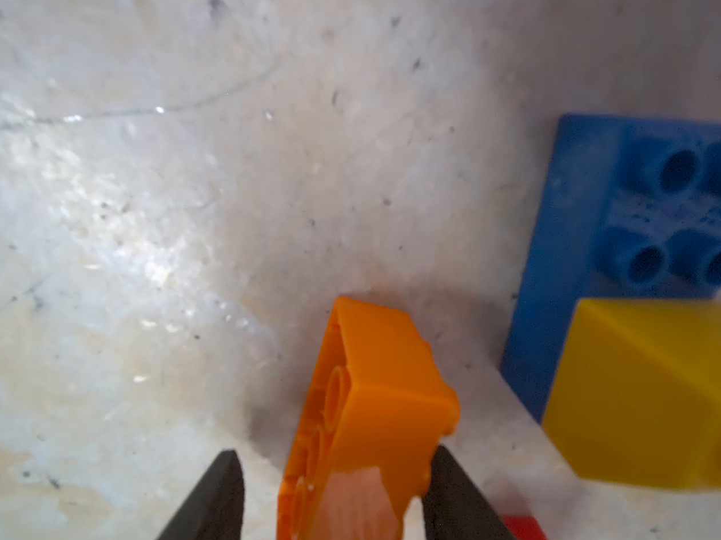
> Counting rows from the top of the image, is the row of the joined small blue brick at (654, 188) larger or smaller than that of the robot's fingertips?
Smaller
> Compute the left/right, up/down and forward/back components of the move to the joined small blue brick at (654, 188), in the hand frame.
Right by 5.7 cm, up by 6.8 cm, forward by 0.5 cm
